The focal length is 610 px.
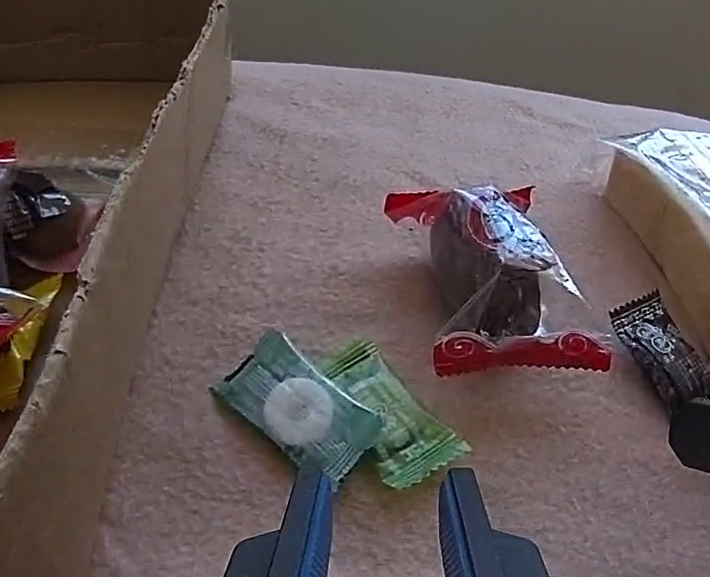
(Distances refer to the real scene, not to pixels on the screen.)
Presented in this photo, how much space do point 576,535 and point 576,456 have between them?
2.5cm

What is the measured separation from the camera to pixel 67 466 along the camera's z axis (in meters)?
0.100

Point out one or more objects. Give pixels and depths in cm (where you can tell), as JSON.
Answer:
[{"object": "pink-cloth tabletop", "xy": [299, 144], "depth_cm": 24.2}, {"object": "dark cake", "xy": [491, 277], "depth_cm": 16.7}, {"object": "torn brown cardboard box", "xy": [157, 225]}]

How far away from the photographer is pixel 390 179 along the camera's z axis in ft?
0.770

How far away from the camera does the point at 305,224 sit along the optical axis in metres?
0.212

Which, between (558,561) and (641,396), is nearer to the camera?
(558,561)

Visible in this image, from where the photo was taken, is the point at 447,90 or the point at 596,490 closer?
the point at 596,490

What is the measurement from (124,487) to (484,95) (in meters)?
0.246

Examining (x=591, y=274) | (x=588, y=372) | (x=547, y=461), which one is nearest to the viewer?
(x=547, y=461)

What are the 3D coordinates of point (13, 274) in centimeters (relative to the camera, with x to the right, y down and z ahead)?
(-10.6, -0.6, 17.1)

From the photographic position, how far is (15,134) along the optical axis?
0.747 ft

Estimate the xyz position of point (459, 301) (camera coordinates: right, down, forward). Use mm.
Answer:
(31, 4, 181)

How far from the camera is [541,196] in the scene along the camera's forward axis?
9.56 inches

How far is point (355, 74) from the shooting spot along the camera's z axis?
293 millimetres

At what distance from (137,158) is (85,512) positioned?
75 millimetres

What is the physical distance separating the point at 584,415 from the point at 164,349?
0.124 metres

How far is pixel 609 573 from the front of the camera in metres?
0.136

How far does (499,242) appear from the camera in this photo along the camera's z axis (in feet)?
0.562
